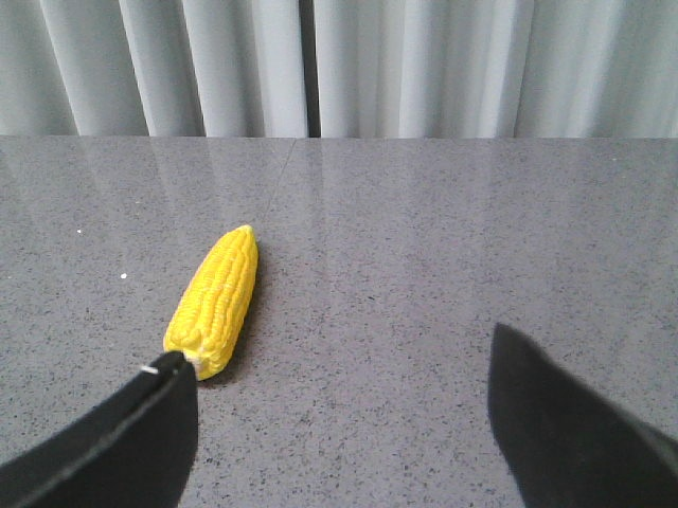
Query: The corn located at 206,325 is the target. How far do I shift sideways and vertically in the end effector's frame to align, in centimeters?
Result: Left 9 centimeters, down 11 centimeters.
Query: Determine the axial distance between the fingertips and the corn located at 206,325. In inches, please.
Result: 8 inches.
